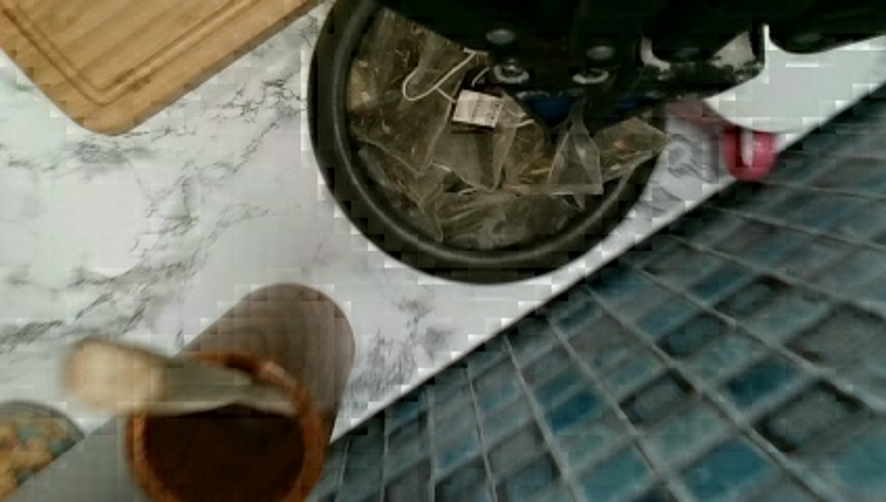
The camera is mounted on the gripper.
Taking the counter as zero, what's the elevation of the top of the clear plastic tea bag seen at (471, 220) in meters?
0.149
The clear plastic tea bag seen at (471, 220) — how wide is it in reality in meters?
0.024
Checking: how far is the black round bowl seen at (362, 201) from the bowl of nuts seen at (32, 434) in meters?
0.283
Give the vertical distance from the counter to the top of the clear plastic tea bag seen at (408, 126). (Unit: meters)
0.153
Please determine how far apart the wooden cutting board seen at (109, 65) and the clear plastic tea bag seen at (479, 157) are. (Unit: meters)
0.249
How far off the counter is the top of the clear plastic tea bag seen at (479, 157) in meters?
0.150
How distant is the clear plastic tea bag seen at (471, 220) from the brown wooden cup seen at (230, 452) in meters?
0.193
